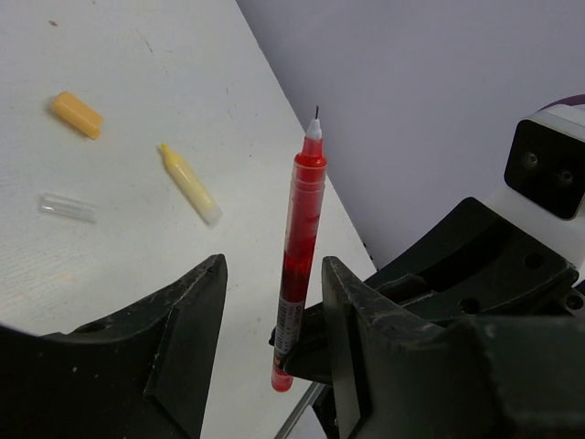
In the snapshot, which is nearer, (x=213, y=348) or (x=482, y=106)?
(x=213, y=348)

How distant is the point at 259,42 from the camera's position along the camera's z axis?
2.378 ft

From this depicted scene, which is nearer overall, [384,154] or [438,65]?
[438,65]

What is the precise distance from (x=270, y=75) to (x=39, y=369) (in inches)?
26.61

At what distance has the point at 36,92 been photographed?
12.45 inches

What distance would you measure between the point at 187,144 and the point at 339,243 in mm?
309

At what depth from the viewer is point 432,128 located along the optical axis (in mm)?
620

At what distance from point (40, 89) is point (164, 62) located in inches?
6.84

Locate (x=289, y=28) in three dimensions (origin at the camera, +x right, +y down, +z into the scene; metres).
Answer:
(0.007, -0.375, 0.689)

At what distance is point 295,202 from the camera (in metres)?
0.102

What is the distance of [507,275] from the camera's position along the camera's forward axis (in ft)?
0.491

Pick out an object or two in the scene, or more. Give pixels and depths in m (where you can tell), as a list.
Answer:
- red pen (302,248): 0.111 m
- yellow marker (189,183): 0.399 m
- clear cap (67,207)

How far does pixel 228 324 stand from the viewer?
381mm

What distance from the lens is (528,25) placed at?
1.698 ft

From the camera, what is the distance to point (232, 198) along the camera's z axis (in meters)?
0.458

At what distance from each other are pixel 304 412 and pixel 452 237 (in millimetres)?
325

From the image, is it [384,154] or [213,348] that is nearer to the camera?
[213,348]

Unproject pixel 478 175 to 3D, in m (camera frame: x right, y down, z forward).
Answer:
(0.329, -0.081, 0.608)
